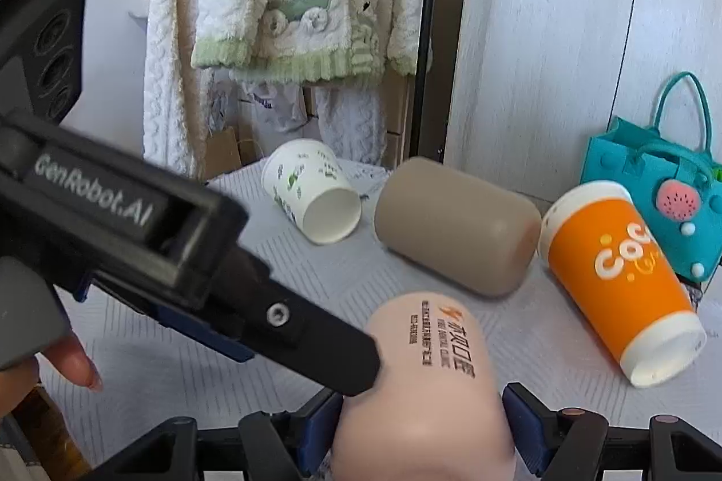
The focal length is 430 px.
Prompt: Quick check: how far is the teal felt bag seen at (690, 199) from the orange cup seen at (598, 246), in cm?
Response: About 45.8 cm, straight-line.

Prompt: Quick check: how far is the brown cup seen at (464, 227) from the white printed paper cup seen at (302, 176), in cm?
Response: About 13.9 cm, straight-line.

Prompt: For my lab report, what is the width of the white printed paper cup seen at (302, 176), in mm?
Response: Maybe 57 mm.

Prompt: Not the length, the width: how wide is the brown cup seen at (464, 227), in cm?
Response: It's about 7.3 cm across.

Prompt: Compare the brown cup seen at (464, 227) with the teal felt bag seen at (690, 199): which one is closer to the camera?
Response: It's the brown cup.

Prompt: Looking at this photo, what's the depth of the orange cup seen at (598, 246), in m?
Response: I'd say 0.266 m.

